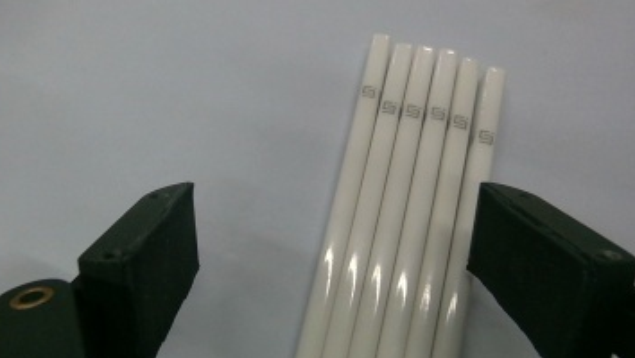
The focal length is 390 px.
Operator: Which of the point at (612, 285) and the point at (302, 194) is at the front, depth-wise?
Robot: The point at (612, 285).
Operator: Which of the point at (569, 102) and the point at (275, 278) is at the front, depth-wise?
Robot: The point at (275, 278).
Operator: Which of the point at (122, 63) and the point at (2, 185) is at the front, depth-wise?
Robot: The point at (2, 185).
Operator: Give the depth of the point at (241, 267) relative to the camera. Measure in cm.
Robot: 11.5 cm.
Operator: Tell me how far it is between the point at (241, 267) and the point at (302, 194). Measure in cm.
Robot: 3.0 cm.
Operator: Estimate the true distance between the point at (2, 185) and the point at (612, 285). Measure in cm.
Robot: 16.7 cm.
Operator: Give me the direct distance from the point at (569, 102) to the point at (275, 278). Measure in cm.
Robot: 12.1 cm.
